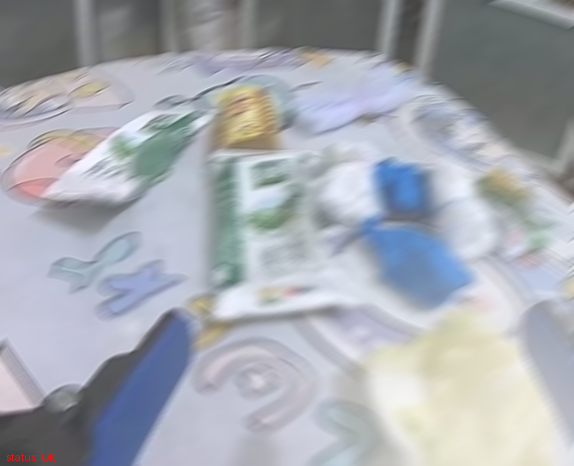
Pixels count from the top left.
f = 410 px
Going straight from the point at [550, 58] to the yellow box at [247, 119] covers 115.1 centimeters.
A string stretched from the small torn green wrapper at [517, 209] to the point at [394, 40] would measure 117.1 centimeters.
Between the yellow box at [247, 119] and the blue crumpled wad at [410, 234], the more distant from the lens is the yellow box.
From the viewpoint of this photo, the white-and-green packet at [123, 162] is 32.8 centimeters away.
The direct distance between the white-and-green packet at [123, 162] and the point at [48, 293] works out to 13.2 centimeters.
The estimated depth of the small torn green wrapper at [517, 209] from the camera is 30.7 centimeters.
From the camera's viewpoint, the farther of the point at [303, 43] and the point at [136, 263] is the point at [303, 43].
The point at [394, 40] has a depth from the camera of 127.0 centimeters.
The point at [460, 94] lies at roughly 124.4 centimeters from the camera.
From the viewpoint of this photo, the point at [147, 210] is 32.1 centimeters away.
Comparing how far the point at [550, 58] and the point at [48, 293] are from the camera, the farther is the point at [550, 58].
